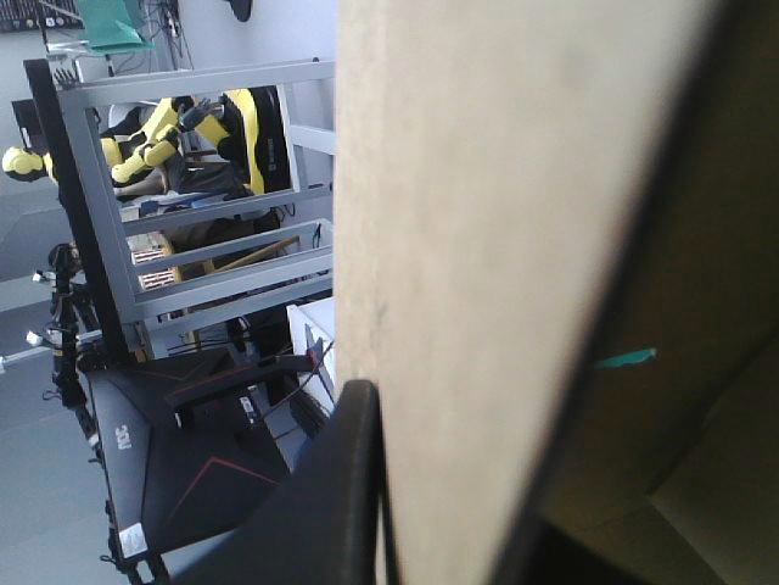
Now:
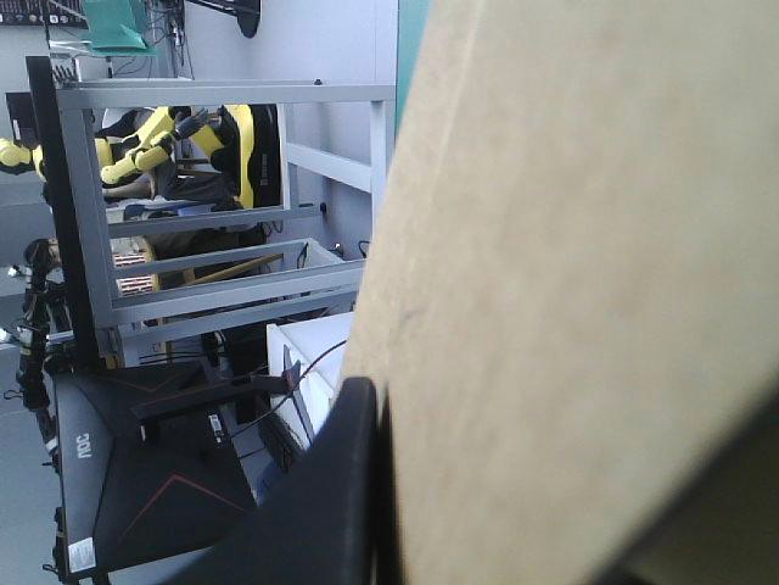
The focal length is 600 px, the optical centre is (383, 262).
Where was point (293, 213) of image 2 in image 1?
[304, 195]
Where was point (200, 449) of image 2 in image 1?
[234, 431]
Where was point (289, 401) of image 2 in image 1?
[315, 377]
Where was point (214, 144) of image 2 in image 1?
[220, 133]
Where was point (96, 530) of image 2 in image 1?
[144, 516]
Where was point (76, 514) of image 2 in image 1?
[122, 502]
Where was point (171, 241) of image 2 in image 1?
[187, 234]
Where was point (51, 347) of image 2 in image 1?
[82, 347]
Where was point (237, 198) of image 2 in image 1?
[248, 185]
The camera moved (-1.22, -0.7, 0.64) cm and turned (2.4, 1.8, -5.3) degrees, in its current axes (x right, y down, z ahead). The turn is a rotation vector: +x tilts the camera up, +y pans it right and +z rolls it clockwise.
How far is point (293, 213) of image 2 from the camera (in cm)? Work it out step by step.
Match in image 1: (304, 195)
Lens distortion: small
Corrected for the turn = (304, 195) rotated by (-2.4, -1.8, 5.3) degrees = (291, 212)
Parallax in x = 291 − 293 = -2 px, too small to triangulate
Depth ≈ 284.3 cm
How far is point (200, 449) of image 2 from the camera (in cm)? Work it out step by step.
Match in image 1: (234, 431)
Lens distortion: small
Corrected for the turn = (234, 431) rotated by (-2.4, -1.8, 5.3) degrees = (195, 444)
Parallax in x = 195 − 200 = -5 px, too small to triangulate
Depth ≈ 137.1 cm
